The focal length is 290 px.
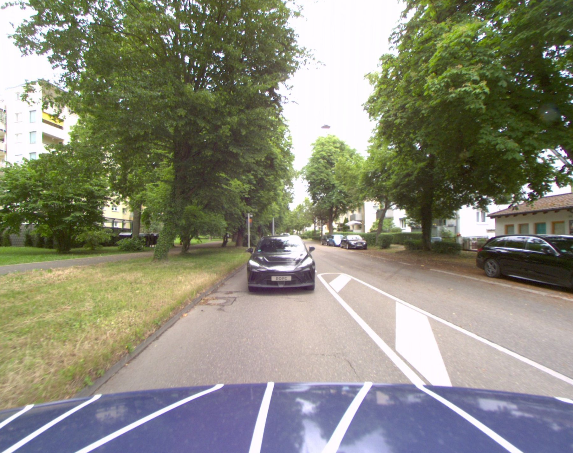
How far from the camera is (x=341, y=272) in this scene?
11942mm

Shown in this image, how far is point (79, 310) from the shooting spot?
16.2 feet

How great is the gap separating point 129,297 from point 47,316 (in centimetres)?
168

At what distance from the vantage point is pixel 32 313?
15.2 ft

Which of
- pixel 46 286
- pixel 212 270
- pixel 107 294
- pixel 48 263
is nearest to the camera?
pixel 107 294

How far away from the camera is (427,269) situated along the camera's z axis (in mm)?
12635

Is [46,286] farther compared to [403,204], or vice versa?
[403,204]

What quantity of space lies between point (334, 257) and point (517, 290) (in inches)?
443

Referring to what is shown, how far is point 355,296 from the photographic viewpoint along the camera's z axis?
748 centimetres

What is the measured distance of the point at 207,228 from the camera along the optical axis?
1525 cm

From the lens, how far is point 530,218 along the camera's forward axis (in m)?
20.5

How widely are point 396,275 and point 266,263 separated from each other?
5.86m

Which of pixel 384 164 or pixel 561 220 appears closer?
pixel 384 164

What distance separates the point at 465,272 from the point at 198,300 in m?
10.6

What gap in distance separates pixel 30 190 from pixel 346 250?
22512 millimetres

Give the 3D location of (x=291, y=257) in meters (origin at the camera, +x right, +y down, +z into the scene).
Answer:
(0.12, 0.87, 7.99)

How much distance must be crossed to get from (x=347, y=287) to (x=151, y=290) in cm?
556

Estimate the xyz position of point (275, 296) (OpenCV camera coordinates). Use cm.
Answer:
(-32, 187, 766)

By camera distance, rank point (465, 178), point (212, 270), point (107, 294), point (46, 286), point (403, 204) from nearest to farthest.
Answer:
point (107, 294)
point (46, 286)
point (212, 270)
point (403, 204)
point (465, 178)

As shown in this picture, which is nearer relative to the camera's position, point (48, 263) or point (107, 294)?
point (107, 294)

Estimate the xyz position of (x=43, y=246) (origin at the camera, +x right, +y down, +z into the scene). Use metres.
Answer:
(-18.70, 1.57, 21.10)

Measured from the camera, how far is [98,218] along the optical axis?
18.4m

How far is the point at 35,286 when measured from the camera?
721 centimetres
